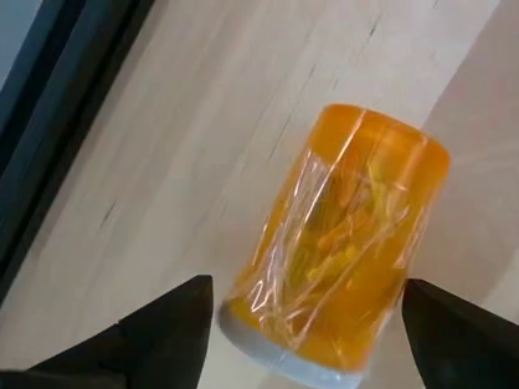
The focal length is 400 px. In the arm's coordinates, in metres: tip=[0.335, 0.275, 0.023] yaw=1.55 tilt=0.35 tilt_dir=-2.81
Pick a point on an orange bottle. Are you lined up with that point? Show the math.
Orange bottle: at (337, 236)
Spot straight below the gripper: (310, 297)
Gap right in the image ≈ 0.008 m
Gap up in the image ≈ 0.017 m
Image right, in the arm's axes = (cos(yaw), sin(yaw)) = (cos(1.55), sin(1.55)) = (0.021, 1.000)
Image up, in the arm's axes = (-sin(yaw), cos(yaw)) = (-1.000, 0.021)
Move = gap right × image right + gap up × image up = 0.008 × (0.021, 1.000) + 0.017 × (-1.000, 0.021) = (-0.017, 0.008) m
New position = tip + move = (0.335, 0.275) + (-0.017, 0.008) = (0.318, 0.283) m
Length of the move = √((-0.017)² + 0.008²) = 0.019 m
Lined up (within 0.02 m)? 0.019 < 0.02, so yes
